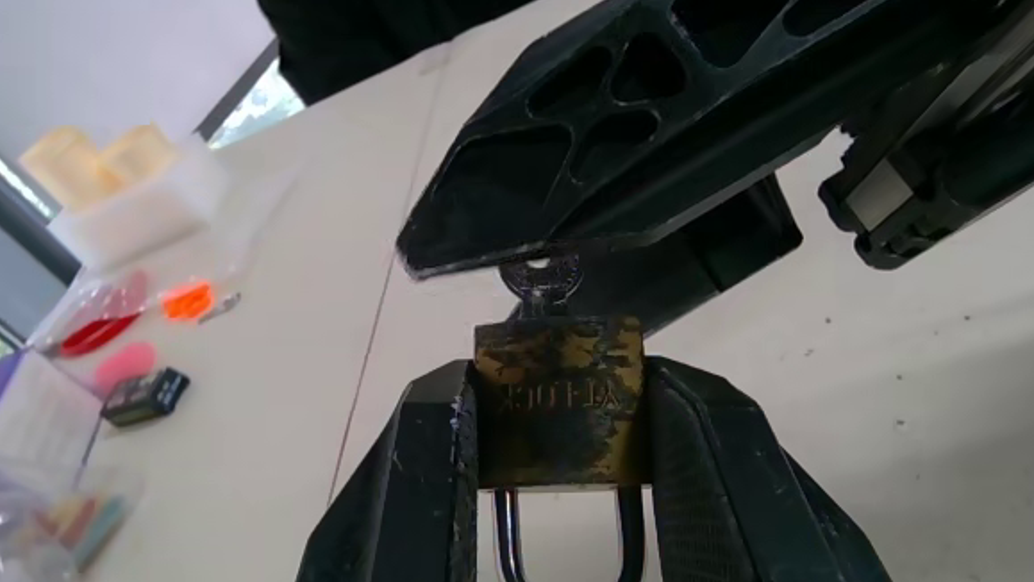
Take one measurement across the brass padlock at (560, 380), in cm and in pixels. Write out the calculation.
True size ≈ 2.2 cm
Edge pixels: (559, 319), (564, 485)
Apparent size = √((564 − 559)² + (485 − 319)²) = 166 px
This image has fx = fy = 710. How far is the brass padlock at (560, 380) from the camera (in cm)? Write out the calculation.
Distance = focal length × true size / apparent size = 710 × 2.2 / 166 = 9.4 cm
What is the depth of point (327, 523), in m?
0.068
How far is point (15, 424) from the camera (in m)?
0.361
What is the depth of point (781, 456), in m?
0.070
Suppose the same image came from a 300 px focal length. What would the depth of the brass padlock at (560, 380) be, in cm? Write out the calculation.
Distance = focal length × true size / apparent size = 300 × 2.2 / 166 = 4.0 cm
